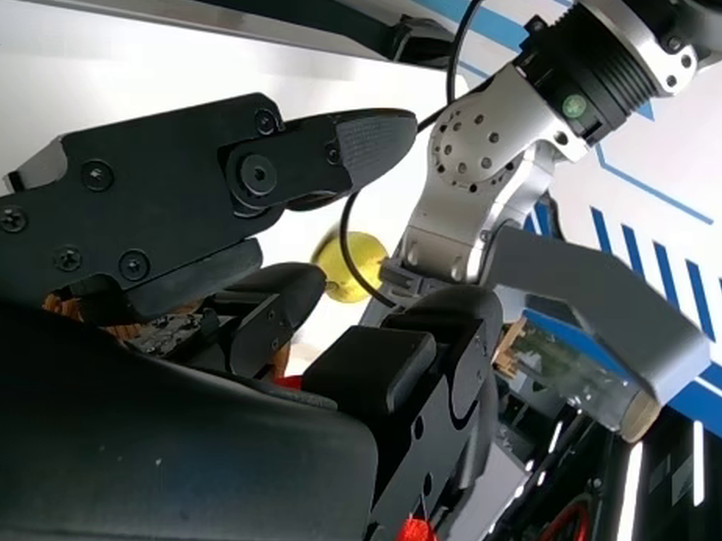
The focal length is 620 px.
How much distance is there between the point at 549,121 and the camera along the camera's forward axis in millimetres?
305

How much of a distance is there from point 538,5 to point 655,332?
591 millimetres

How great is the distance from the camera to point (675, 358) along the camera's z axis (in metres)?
0.249

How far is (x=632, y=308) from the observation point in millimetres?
264

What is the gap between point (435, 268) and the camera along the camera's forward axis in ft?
1.083

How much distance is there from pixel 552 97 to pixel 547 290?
0.097 m

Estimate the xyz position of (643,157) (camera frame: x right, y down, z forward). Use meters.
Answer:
(0.334, -0.134, 0.711)

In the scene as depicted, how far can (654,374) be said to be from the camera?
25.1 centimetres

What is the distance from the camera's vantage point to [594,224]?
0.783 metres

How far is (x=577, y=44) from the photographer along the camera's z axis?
0.293 m

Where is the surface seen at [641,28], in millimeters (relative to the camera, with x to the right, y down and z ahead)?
(129, -111, 273)

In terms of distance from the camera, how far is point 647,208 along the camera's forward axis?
0.735m

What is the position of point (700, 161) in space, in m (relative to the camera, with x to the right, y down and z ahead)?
(0.386, -0.123, 0.679)

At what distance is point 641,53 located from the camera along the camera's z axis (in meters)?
0.275
